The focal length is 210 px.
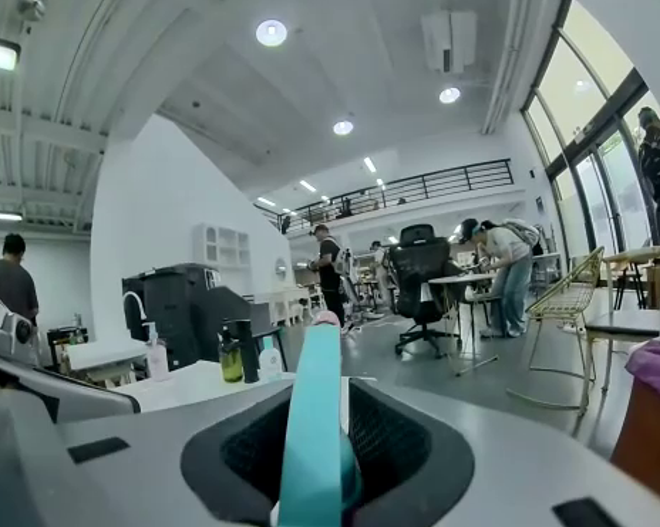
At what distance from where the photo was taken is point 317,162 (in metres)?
7.060

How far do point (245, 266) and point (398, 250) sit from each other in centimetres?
280.6

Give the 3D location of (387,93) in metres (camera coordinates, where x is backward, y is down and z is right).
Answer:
(-4.634, -4.370, 1.436)

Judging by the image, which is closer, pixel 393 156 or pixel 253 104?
pixel 253 104

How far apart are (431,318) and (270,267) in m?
3.513

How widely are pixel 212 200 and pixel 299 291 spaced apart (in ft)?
8.449

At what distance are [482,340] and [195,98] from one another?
727.8 centimetres

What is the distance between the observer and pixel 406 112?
515.7 centimetres

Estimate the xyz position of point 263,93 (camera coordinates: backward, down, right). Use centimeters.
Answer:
(-460.4, -435.1, -167.3)

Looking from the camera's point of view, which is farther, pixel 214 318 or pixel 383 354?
pixel 383 354

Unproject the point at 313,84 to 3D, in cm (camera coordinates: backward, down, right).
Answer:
(-451.9, -444.9, -41.5)

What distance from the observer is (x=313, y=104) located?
201.07 inches

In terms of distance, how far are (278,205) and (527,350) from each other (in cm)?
852.4

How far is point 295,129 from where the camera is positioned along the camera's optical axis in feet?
19.333

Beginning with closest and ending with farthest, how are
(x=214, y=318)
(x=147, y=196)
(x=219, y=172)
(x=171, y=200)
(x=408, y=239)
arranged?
1. (x=214, y=318)
2. (x=408, y=239)
3. (x=147, y=196)
4. (x=171, y=200)
5. (x=219, y=172)

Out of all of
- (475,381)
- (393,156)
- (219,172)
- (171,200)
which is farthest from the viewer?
(393,156)

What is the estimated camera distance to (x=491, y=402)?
0.834 meters

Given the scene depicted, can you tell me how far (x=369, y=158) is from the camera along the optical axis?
6.615 meters

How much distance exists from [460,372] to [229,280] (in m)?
3.244

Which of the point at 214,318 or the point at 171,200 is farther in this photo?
the point at 171,200

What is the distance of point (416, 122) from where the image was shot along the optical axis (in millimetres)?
5389

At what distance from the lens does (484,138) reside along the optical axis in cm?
488.7

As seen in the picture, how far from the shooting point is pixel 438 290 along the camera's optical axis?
1.660 meters
